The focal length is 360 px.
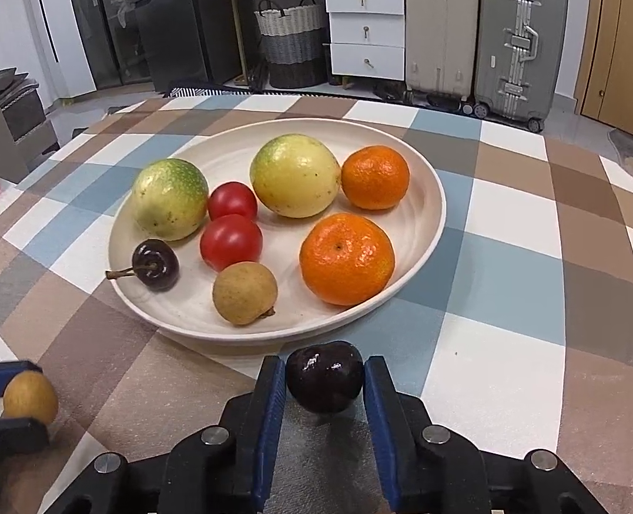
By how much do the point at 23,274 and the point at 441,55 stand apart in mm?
1584

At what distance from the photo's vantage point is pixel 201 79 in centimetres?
186.6

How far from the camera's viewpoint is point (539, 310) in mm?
156

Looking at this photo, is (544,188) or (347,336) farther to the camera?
(544,188)

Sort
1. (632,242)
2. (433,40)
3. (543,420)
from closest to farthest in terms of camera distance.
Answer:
(543,420), (632,242), (433,40)

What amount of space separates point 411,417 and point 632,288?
185mm

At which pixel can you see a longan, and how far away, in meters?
[244, 292], 0.149 meters

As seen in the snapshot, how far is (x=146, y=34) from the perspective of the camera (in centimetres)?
174.4

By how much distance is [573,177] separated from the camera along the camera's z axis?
0.238 m

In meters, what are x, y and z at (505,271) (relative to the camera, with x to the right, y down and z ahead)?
(0.103, 0.007, 0.177)

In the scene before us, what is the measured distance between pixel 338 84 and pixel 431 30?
58.1 centimetres

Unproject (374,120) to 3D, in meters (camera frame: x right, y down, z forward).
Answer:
(0.054, -0.129, 0.318)

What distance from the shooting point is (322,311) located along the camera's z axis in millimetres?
163

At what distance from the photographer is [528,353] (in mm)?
140

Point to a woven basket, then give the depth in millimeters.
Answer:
(291, 41), 1532 millimeters

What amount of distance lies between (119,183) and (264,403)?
279mm

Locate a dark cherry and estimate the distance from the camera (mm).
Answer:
(325, 377), 113 mm

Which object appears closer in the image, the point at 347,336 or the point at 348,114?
the point at 347,336

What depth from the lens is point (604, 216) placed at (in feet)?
0.664

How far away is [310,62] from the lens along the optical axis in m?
1.632
